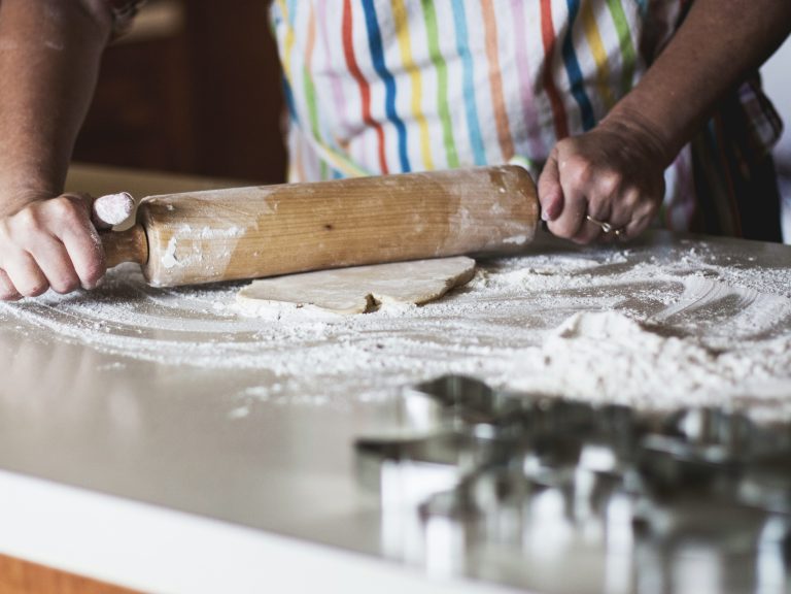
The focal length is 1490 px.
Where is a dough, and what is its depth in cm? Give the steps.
Pixel: (360, 286)
Opposite edges: (237, 300), (474, 271)
Span in the image = sqrt((474 - 237)^2 + (300 - 271)^2) = 239 px
True span ≈ 17.2 cm
Depth = focal length * true span / span in the image = 1490 * 17.2 / 239 = 107.2 cm
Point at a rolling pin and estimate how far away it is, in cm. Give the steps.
Pixel: (328, 224)
Opposite edges: (105, 245), (538, 205)
Span in the image = sqrt((538 - 105)^2 + (245 - 205)^2) = 435 px
True span ≈ 32.3 cm
Depth = focal length * true span / span in the image = 1490 * 32.3 / 435 = 110.6 cm
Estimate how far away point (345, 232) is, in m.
1.106
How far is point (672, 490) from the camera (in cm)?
74.4
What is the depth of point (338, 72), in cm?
134.7
